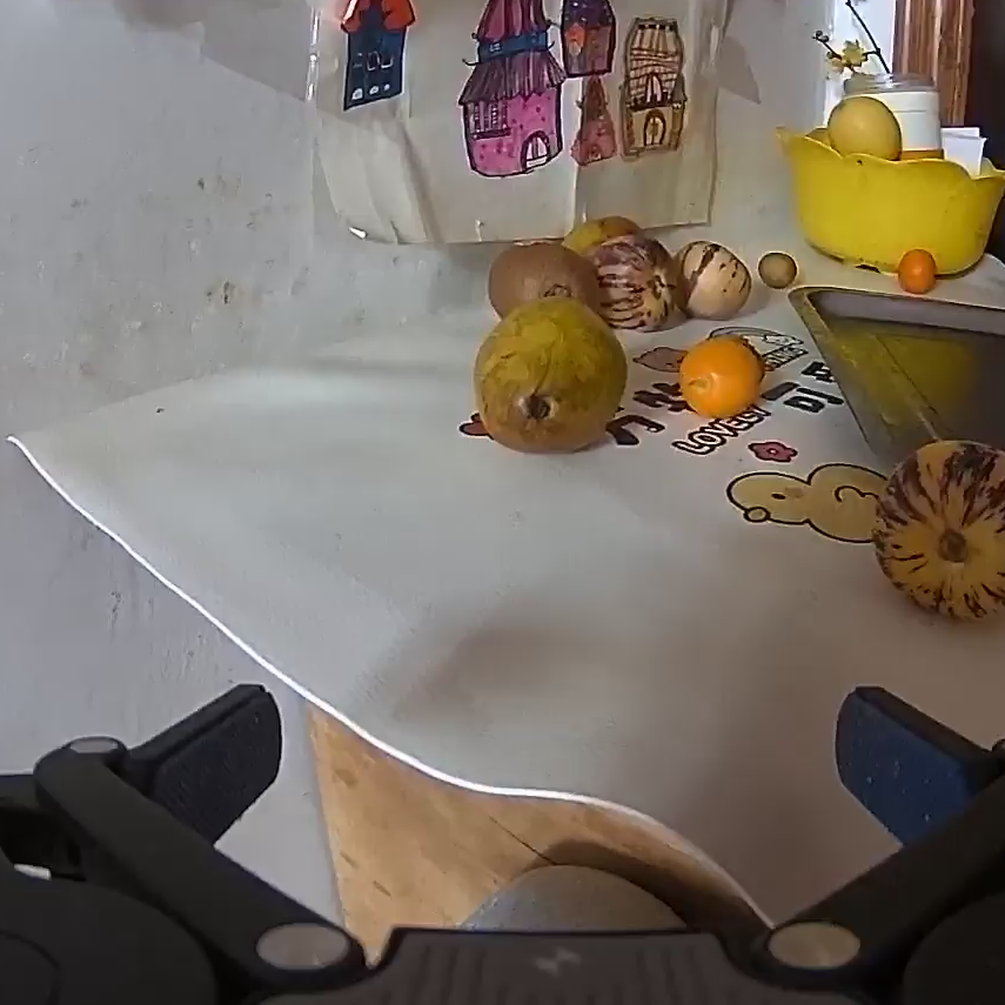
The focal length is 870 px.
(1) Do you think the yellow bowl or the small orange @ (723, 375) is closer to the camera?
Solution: That's the small orange.
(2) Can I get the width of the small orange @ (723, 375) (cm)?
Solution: Around 3.6 centimeters across.
